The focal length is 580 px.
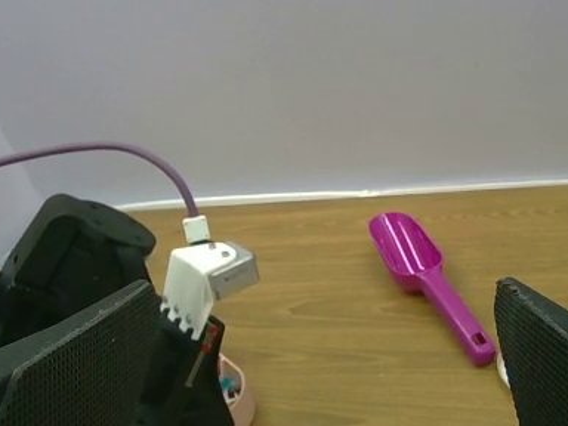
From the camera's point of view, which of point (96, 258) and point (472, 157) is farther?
point (472, 157)

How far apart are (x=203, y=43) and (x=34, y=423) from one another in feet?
2.538

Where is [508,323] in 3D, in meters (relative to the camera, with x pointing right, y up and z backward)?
(0.053, -0.026, -0.132)

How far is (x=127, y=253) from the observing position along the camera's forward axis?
0.376 meters

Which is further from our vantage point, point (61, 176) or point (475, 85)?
point (61, 176)

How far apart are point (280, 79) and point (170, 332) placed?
0.464m

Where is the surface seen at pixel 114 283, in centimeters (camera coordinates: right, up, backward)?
(-10.6, -4.4, -37.8)

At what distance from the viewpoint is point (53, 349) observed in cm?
10.3

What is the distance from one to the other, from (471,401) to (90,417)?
44.5 centimetres

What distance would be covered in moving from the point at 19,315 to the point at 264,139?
1.805 feet

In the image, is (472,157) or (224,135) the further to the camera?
(224,135)

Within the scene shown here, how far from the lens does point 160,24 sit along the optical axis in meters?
0.825

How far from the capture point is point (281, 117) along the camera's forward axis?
843 millimetres

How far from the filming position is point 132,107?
3.051ft

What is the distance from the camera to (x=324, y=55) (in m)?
0.764

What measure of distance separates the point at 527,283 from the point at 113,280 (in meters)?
0.424

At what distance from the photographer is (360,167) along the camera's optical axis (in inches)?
33.32

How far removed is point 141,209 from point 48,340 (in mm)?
935

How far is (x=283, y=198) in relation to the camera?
0.899 meters

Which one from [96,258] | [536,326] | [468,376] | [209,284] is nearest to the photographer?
[536,326]

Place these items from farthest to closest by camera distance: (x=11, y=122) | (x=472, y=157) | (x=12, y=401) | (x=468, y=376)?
(x=11, y=122) → (x=472, y=157) → (x=468, y=376) → (x=12, y=401)

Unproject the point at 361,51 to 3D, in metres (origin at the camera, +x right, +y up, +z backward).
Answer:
(0.101, 0.208, -0.742)

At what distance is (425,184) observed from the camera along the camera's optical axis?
82.1cm
